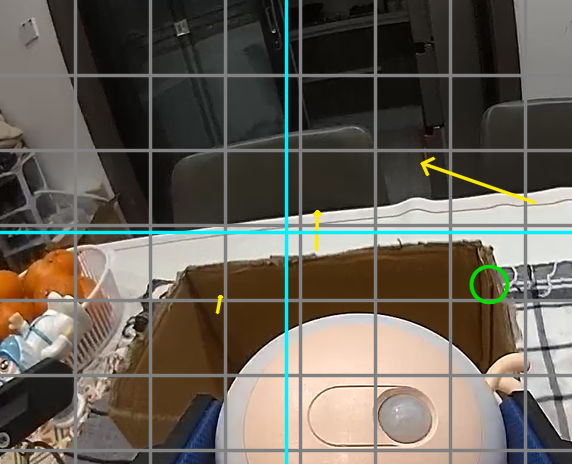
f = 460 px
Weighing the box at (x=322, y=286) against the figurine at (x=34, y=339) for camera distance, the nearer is the figurine.
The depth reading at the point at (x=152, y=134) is 1.79 metres.
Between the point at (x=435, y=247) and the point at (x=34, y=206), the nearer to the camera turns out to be the point at (x=435, y=247).
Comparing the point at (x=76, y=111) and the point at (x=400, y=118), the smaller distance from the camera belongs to the point at (x=76, y=111).
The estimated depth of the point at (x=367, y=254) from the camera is 0.31 metres.
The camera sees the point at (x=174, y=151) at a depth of 1.81 metres.
